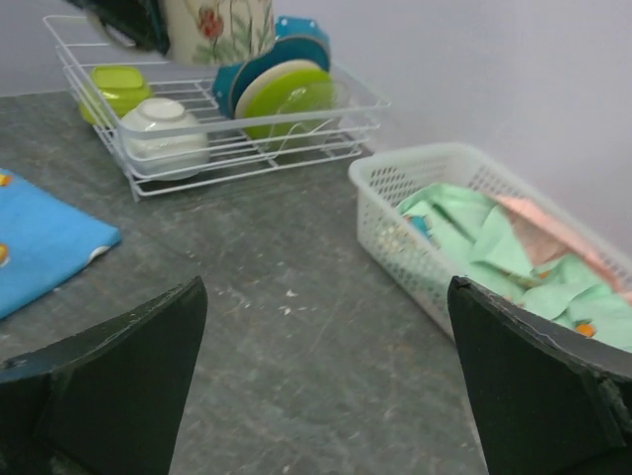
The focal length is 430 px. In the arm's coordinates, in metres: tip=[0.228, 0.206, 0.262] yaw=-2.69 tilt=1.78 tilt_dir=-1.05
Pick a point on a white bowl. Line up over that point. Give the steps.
White bowl: at (156, 156)
Spot straight below the gripper: below the image
Offset right in the image ≈ -0.150 m
Offset up in the image ≈ 0.310 m
Image right, in the arm's axes = (cos(yaw), sin(yaw)) = (cos(-2.69), sin(-2.69)) = (-0.900, -0.436)
Image up, in the arm's axes = (-sin(yaw), cos(yaw)) = (0.436, -0.900)
Move = offset right × image right + offset up × image up = -0.150 × (-0.900, -0.436) + 0.310 × (0.436, -0.900) = (0.270, -0.214) m
Target = tip + move = (0.228, 0.206) + (0.270, -0.214) = (0.498, -0.008) m
Distance to move = √(0.270² + (-0.214)²) = 0.345 m
Lined up before the move (within 0.02 m)? 0.345 ≥ 0.02, so no
